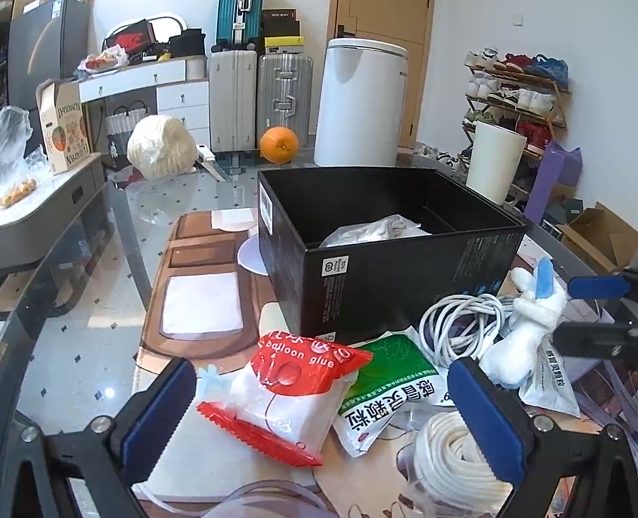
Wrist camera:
the spot at (86, 308) vs the spot at (232, 410) depth delta: 66 mm
the spot at (311, 27) vs the spot at (154, 153) depth delta: 1446 mm
the spot at (294, 220) vs the spot at (230, 343) depth delta: 75 mm
the spot at (243, 113) depth (from camera): 1704 mm
d(the spot at (243, 113), the spot at (294, 220)): 1765 mm
Euclidean the spot at (232, 410)–the spot at (311, 27): 2527 mm
